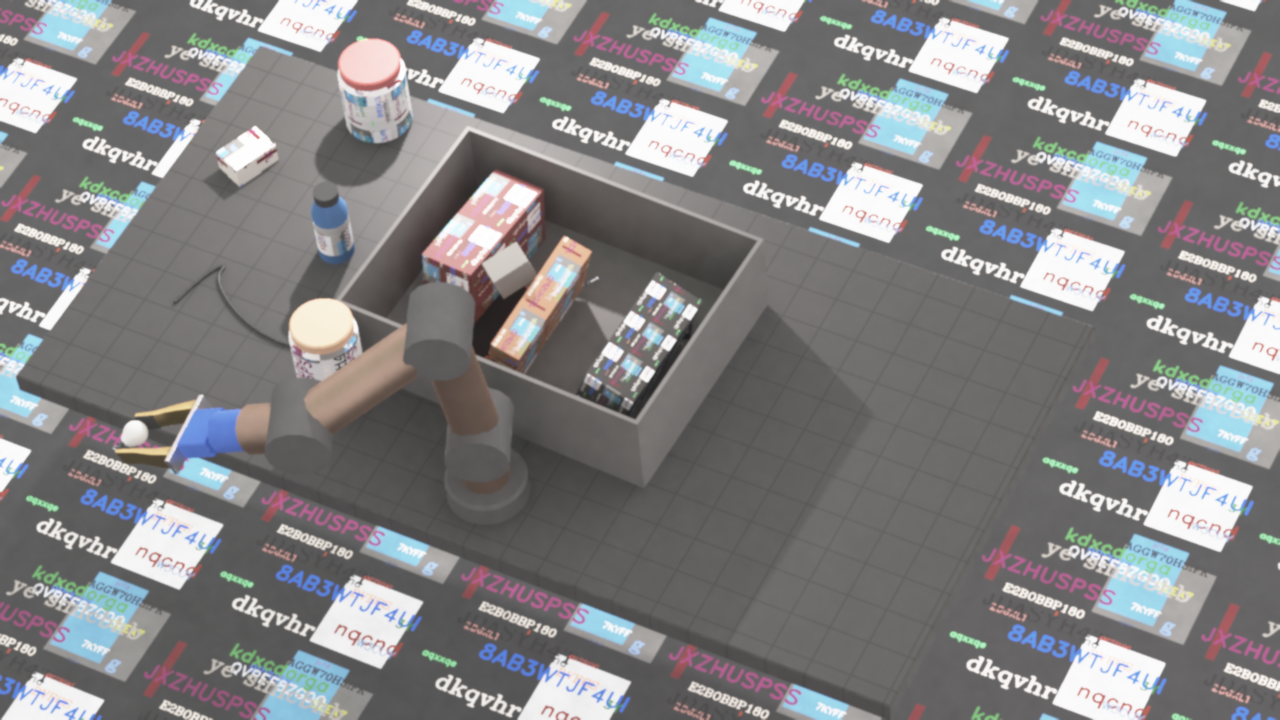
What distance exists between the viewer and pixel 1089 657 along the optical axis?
5.046 meters

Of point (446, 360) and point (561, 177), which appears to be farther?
point (561, 177)

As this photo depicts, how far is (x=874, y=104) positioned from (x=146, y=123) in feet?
3.553

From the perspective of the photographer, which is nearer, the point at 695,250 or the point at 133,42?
the point at 695,250

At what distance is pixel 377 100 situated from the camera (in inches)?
184.09

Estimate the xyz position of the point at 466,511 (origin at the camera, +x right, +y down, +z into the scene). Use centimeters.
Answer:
(-19.6, 17.1, 435.8)

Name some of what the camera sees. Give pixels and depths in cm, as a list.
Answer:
- bulb (132, 435): 433.7 cm

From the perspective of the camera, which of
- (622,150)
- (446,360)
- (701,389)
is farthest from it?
(622,150)

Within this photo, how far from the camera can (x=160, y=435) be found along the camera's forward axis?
177.04 inches

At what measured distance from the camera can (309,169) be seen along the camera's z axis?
185.98 inches

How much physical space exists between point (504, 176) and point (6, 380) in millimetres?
1170

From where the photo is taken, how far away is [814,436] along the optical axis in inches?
174.05

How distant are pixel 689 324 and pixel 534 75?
4.489 feet

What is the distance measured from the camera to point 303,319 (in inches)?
173.03

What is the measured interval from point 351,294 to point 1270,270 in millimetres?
1561

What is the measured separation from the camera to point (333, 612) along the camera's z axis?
5.169 metres

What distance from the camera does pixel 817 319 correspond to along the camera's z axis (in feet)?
14.851

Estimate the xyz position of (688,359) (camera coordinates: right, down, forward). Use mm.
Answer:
(55, -1, 4370)
